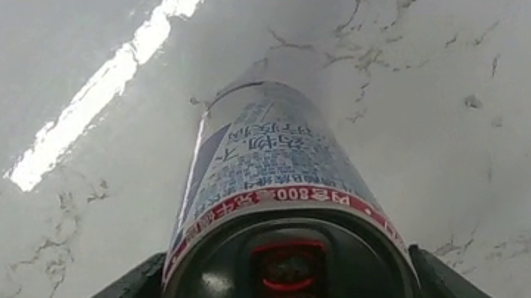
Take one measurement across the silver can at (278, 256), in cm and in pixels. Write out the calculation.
Physical size ~ 5.0 cm
Edges: (175, 230), (419, 293)
Apparent size = sqrt((419 - 175)**2 + (293 - 230)**2) = 252 px
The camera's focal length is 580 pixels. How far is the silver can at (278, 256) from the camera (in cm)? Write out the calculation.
Distance from the camera = focal length * physical size / apparent size = 580 * 5.0 / 252 = 11.5 cm
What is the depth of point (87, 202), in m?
0.240
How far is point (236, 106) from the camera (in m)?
0.197
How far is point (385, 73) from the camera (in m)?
0.232
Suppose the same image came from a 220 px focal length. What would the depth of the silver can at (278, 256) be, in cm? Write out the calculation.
Distance from the camera = focal length * physical size / apparent size = 220 * 5.0 / 252 = 4.4 cm
